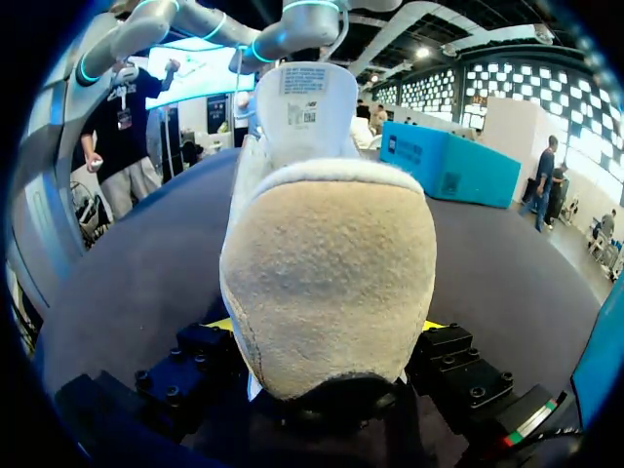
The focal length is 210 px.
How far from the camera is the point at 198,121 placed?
3.023 meters

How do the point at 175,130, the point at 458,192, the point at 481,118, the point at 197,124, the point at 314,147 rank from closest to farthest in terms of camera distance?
the point at 314,147
the point at 458,192
the point at 175,130
the point at 197,124
the point at 481,118

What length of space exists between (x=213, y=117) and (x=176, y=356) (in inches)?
194.01

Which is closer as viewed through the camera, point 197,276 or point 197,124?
point 197,276

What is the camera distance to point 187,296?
0.478 ft

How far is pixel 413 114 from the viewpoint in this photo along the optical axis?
5.404 m

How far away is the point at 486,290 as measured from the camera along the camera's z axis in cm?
16.8

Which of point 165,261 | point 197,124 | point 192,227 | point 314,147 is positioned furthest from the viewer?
point 197,124

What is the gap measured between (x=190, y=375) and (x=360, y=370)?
63mm

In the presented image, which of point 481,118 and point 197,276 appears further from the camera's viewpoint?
point 481,118

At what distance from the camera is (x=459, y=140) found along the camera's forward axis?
0.998ft

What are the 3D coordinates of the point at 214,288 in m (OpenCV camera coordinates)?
(-0.098, 0.043, 0.159)

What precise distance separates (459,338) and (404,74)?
344.29 inches

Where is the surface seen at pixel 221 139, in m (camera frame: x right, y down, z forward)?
(-2.218, -2.131, 3.600)

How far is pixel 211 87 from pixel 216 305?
75.94 inches

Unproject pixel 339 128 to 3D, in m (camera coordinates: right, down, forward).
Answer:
(0.011, -0.088, 0.144)

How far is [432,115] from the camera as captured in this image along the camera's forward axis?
5.217 m

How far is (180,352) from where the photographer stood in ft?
0.208

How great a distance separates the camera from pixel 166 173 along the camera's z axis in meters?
1.814

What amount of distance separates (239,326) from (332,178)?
56 millimetres

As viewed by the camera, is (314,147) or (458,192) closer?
(314,147)

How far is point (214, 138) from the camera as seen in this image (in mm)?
3572

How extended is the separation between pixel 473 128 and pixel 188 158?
7011mm
